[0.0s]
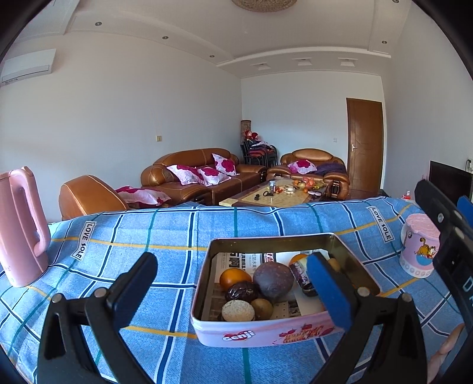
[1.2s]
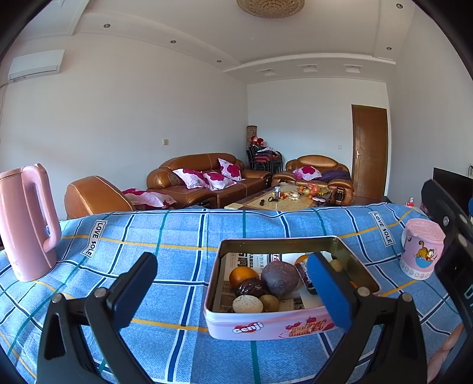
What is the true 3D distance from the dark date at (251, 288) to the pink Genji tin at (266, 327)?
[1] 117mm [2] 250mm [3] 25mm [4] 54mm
[4]

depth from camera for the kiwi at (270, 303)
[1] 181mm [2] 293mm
[1]

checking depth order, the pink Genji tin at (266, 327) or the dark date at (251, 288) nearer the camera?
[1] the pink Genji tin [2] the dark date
[1]

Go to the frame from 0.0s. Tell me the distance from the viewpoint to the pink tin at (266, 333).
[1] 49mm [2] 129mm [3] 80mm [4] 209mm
[2]

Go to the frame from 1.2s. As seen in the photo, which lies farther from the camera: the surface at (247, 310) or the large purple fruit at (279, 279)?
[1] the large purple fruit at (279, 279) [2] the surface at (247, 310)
[1]

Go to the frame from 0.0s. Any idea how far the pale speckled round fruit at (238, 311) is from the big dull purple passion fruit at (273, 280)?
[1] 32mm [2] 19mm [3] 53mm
[3]

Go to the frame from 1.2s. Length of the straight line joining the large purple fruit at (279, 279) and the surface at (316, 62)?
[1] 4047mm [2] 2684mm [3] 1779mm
[1]

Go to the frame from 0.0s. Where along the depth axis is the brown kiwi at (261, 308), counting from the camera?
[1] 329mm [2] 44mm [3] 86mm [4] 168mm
[4]

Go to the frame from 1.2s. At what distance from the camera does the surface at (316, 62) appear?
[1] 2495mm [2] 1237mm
[1]

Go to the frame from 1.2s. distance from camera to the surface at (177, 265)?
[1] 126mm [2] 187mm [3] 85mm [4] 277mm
[4]

